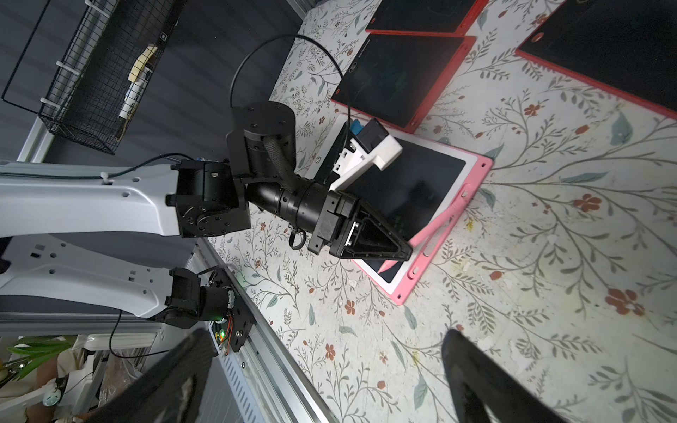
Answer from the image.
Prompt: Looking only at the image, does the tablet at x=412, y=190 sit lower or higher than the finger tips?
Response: higher

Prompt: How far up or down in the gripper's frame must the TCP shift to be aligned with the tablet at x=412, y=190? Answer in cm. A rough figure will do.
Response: down: 3

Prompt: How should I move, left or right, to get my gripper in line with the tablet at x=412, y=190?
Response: right

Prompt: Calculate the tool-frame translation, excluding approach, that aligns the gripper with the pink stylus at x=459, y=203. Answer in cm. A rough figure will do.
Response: right: 15, down: 3

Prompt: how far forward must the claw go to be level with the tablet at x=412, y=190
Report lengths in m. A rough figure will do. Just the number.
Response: 0.23

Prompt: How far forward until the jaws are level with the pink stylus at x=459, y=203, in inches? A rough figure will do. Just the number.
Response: 7

